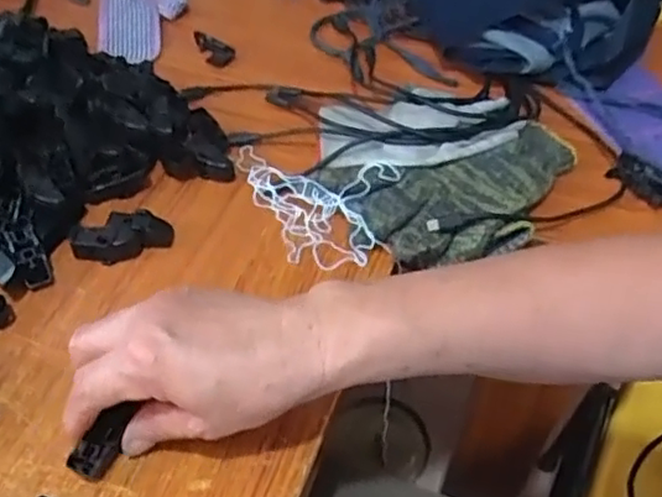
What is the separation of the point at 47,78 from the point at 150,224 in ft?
0.545

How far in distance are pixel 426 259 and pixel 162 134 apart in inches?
8.19

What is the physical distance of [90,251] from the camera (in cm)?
47.5

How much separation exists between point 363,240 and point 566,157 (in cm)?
19.3

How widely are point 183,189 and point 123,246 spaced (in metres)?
0.077

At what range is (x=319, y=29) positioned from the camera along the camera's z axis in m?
0.703

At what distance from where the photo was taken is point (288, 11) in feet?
2.386

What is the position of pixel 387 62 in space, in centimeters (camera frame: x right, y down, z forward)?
(5.2, -16.9, 67.1)

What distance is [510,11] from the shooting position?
650 millimetres

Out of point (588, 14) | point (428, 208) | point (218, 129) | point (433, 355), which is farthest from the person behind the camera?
point (588, 14)

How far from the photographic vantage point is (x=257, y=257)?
1.594ft

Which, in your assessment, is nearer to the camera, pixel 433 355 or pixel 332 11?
pixel 433 355

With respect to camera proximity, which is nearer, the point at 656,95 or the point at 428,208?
the point at 428,208

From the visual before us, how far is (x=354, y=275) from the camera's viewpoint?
0.477 m

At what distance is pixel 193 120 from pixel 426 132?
176mm

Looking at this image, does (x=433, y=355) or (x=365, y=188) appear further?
(x=365, y=188)

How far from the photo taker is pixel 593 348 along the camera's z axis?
347mm

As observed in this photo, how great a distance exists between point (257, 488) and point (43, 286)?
0.195 metres

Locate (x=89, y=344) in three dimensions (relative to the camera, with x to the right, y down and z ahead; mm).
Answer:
(-120, 48, 357)

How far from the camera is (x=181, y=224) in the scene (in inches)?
19.86

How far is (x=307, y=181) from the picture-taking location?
0.519 m

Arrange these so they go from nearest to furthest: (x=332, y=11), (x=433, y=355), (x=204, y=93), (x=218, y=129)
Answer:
(x=433, y=355) < (x=218, y=129) < (x=204, y=93) < (x=332, y=11)

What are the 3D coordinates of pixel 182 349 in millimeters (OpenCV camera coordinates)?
(-67, 46, 326)
